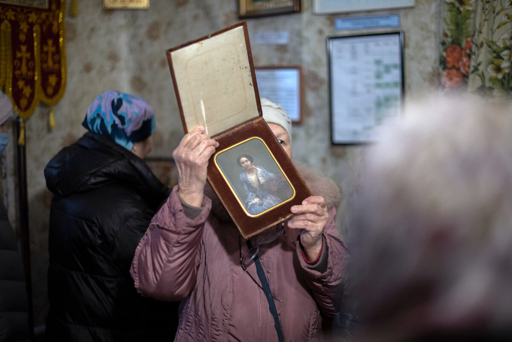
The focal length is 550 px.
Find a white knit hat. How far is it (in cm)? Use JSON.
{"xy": [276, 115], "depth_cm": 132.8}
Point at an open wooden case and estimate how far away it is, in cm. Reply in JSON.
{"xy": [235, 129], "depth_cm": 111.6}
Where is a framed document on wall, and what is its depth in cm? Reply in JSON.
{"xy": [364, 84], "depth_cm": 197.8}
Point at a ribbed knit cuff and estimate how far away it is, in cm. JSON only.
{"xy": [320, 259], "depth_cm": 111.2}
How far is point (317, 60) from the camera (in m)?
2.046
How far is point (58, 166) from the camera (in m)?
1.488
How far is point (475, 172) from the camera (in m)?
0.585
